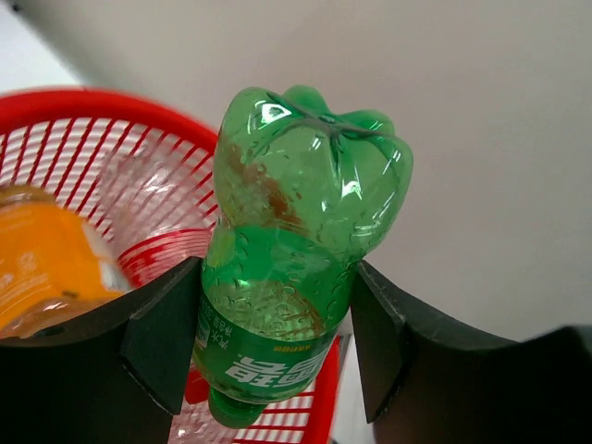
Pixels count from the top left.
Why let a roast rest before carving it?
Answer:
Resting lets the juices settle back into the meat so less runs out when it's cut.
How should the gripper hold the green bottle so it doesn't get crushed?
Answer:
Gently, with light even pressure.
Measure the straight-line distance from the spot at [534, 49] to the spot at [529, 109]. Report lengths in millimeters. A rough figure will do. Write numbers in words.
Answer:
Sixty-one millimetres.
What's the distance to the green plastic bottle located at [298, 243] from the camera position in millimeters? A rough figure will do. Write numbers in words.
Answer:
One hundred fourteen millimetres.
distance camera the spot at [79, 158]
Report lengths in millimeters. A rough figure will do. Write numbers in words.
Answer:
Two hundred thirty-eight millimetres.
How far back from the lens is the spot at [222, 226] in millimeters? A rough figure will do. Write numbers in words.
Answer:
One hundred twenty-five millimetres.
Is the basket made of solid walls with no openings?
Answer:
No, its sides are slatted.
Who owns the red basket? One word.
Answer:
Unknown
